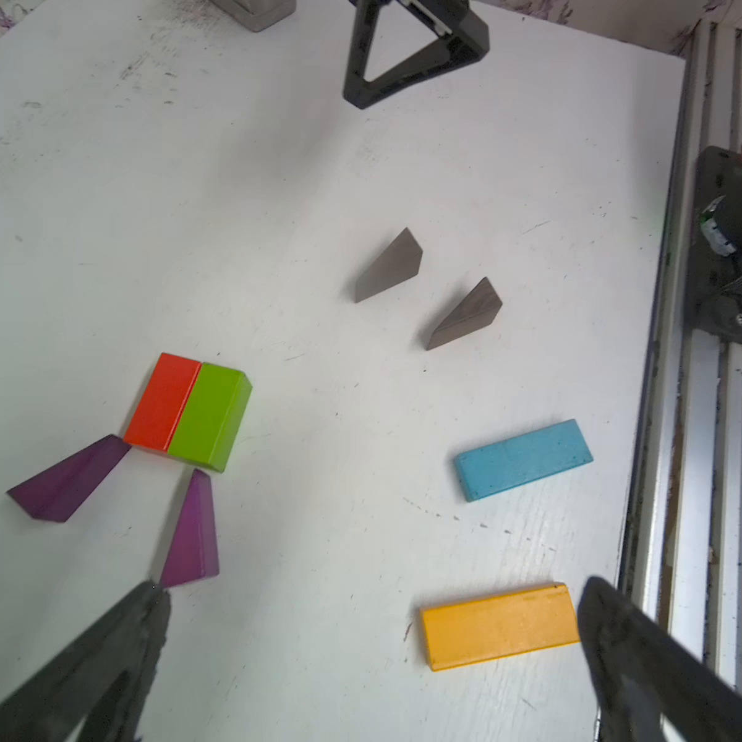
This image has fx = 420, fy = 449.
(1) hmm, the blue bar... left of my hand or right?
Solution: Right
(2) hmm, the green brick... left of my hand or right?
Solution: Left
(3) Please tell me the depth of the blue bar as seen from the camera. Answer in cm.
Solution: 28.4 centimetres
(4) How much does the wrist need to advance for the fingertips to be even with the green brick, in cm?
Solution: 16.0 centimetres
